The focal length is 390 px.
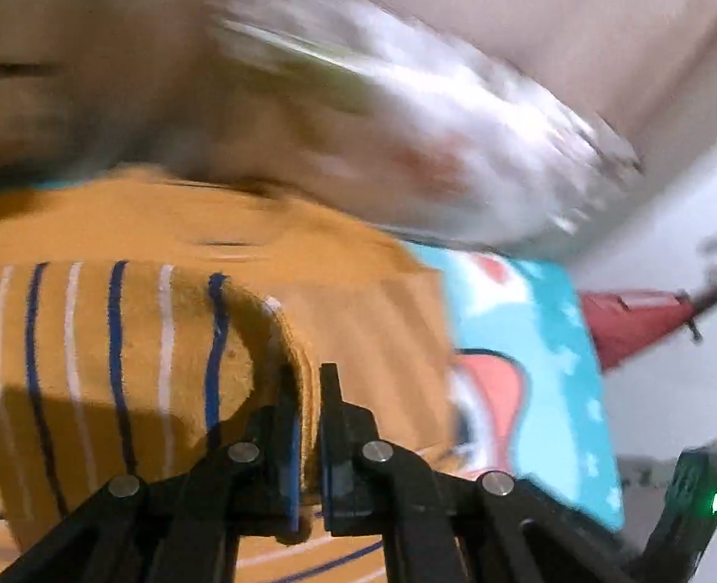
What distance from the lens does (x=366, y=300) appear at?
29.7 cm

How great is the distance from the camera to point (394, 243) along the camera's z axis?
0.35 meters

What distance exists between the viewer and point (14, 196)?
0.18 meters

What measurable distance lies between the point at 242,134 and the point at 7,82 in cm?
16.8

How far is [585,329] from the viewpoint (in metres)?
0.56

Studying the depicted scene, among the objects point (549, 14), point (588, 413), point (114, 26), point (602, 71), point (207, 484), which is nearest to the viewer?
point (207, 484)

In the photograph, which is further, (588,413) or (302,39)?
(588,413)

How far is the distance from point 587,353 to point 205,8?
0.64 metres

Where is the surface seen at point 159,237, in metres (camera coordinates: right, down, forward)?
(-0.136, -0.036, 0.238)

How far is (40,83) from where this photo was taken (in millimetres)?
162

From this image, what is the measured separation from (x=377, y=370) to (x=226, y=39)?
233 millimetres

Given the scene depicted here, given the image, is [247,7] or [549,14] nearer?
[247,7]

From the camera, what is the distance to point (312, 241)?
30.3 cm

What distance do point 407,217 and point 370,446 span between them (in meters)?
0.30

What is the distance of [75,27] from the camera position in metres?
0.14

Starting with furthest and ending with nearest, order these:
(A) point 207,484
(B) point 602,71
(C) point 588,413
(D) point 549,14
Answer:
(C) point 588,413, (B) point 602,71, (D) point 549,14, (A) point 207,484

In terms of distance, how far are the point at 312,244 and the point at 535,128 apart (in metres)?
0.22

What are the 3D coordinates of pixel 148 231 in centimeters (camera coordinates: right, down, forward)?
(-14.3, -4.1, 23.5)

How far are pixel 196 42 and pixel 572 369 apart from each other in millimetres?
561

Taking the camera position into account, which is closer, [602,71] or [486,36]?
[486,36]

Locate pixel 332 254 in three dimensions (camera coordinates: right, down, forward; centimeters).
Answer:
(-2.0, -3.0, 30.7)

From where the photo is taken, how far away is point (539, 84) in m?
0.28

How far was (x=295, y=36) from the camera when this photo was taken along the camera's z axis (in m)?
0.18
